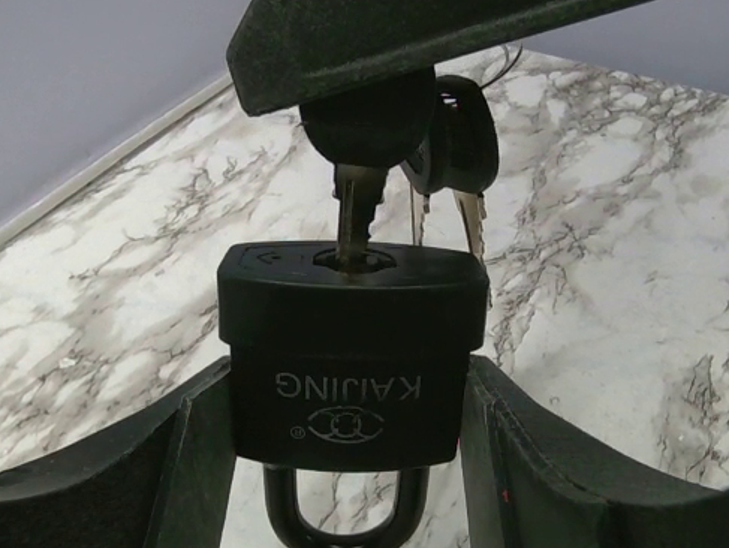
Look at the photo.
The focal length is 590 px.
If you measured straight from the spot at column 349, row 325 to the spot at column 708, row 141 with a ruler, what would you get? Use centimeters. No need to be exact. 48 centimeters
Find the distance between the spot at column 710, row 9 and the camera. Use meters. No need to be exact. 0.52 meters
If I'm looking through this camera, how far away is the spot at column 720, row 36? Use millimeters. 532 millimeters
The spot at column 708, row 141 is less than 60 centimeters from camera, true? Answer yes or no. yes
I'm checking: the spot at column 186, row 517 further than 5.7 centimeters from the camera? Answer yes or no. yes
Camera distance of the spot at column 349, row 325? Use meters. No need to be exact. 0.12 meters
